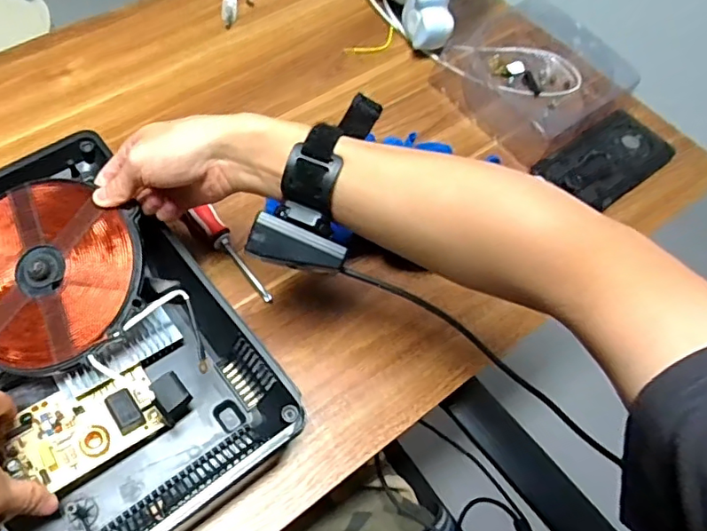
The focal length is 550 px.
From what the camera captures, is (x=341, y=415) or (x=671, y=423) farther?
(x=341, y=415)

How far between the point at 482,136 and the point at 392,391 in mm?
334

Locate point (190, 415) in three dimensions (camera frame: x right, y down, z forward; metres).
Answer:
(-0.131, 0.120, 0.417)

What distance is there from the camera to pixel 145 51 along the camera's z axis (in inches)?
25.06

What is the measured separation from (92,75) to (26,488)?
466 millimetres

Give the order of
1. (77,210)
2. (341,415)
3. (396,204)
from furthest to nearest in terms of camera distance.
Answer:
1. (341,415)
2. (77,210)
3. (396,204)

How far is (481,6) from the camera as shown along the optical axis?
2.571 ft

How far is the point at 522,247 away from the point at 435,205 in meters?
0.056

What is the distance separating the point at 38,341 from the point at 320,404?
232mm

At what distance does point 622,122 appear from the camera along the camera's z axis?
2.221ft

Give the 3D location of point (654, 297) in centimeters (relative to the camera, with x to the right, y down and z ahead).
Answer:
(15.3, 1.8, 31.2)

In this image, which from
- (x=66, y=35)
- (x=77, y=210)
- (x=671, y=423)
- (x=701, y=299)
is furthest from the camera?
(x=66, y=35)

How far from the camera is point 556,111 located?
0.690 m

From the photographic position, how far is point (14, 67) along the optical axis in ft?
1.881

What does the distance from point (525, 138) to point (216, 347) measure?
418mm

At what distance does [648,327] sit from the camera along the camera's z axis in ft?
0.994

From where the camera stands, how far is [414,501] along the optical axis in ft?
2.061

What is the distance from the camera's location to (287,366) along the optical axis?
1.548 ft

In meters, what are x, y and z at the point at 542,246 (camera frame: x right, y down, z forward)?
(0.106, -0.010, 0.336)

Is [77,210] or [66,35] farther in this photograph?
[66,35]

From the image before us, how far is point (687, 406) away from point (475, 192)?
153 mm

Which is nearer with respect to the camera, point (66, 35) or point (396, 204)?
point (396, 204)

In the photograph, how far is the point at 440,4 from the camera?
67.4 centimetres
